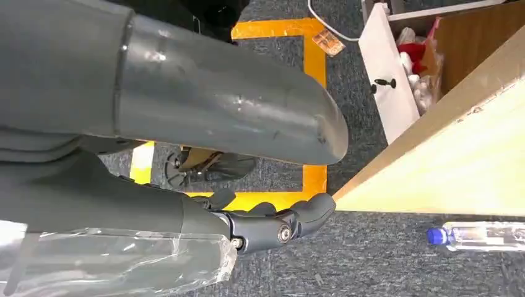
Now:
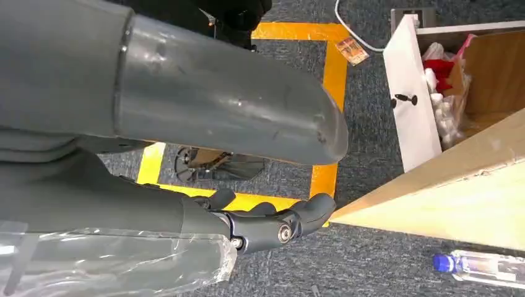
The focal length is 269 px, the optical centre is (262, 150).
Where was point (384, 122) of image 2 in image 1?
[367, 108]
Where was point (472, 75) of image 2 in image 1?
[444, 54]
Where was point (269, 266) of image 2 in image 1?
[271, 260]
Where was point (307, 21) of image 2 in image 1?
[282, 18]
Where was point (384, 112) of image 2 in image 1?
[366, 98]
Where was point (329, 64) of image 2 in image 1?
[307, 57]
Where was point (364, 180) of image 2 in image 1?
[354, 166]
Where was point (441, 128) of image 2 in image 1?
[421, 107]
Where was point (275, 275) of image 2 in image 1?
[277, 268]
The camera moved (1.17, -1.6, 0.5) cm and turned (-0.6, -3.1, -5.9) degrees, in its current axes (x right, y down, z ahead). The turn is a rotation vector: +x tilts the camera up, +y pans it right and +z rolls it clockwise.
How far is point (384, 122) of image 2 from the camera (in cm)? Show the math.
Match in image 1: (367, 108)
Lens distortion: small
Without the rotation = (367, 108) rotated by (0.6, 3.1, 5.9) degrees = (388, 116)
Parallax in y = 116 - 122 = -6 px, too small to triangulate
Depth by eye ≈ 69.9 cm
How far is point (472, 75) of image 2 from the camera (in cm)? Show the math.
Match in image 1: (444, 54)
Lens distortion: small
Without the rotation = (444, 54) rotated by (0.6, 3.1, 5.9) degrees = (476, 68)
Parallax in y = 68 - 75 = -7 px, too small to triangulate
Depth by eye ≈ 53.2 cm
